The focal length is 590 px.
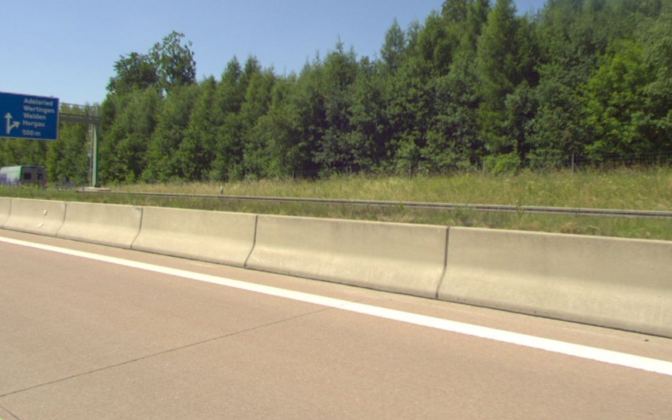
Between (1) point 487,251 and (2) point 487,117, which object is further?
(2) point 487,117

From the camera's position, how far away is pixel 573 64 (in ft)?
114

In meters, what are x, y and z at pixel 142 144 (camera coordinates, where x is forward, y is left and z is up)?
(74.12, 24.40, 8.14)

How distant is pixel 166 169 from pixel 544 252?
202 feet

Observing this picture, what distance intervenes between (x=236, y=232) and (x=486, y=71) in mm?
32374

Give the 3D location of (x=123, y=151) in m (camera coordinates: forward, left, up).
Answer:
(73.85, 26.71, 7.21)

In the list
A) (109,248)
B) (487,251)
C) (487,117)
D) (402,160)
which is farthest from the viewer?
(402,160)

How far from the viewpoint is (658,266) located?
17.7 feet

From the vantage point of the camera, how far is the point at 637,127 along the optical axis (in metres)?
30.7

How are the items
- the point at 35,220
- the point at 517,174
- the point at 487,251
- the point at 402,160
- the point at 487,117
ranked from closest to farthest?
the point at 487,251 → the point at 35,220 → the point at 517,174 → the point at 487,117 → the point at 402,160

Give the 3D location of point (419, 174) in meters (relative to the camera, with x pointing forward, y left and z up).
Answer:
(40.69, -5.82, 2.44)

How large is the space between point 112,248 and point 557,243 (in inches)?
354

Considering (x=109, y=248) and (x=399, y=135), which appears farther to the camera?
(x=399, y=135)

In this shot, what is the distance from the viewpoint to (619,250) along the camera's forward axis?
18.5ft

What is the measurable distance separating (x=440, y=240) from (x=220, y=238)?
4242 mm

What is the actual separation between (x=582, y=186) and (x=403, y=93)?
1681 centimetres

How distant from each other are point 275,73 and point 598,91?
34.7 meters

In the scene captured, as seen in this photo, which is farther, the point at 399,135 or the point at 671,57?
the point at 399,135

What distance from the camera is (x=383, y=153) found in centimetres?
4328

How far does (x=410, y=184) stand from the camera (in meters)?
36.8

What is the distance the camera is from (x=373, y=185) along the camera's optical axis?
37703mm

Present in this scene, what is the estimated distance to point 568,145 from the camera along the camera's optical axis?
34.1 meters

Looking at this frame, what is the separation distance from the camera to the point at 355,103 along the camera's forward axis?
47320mm
